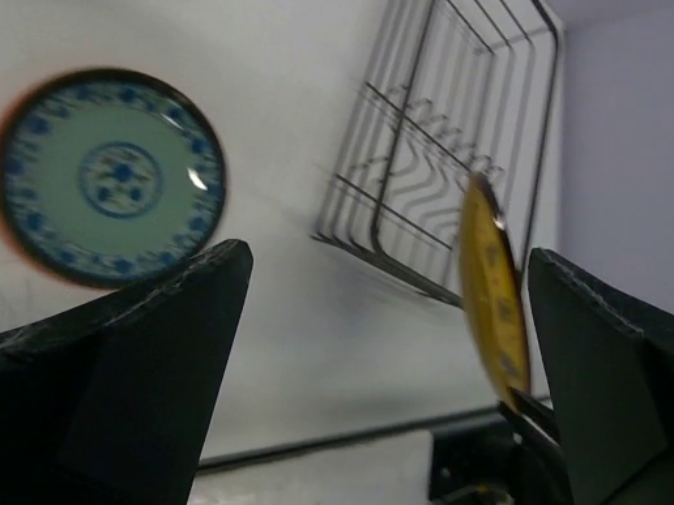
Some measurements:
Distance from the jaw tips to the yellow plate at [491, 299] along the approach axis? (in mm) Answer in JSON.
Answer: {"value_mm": 57}
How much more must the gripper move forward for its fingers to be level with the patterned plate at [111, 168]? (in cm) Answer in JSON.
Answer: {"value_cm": 15.3}
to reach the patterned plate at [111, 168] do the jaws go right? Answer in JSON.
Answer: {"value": false}
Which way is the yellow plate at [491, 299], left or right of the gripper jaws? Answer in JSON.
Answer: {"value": "right"}
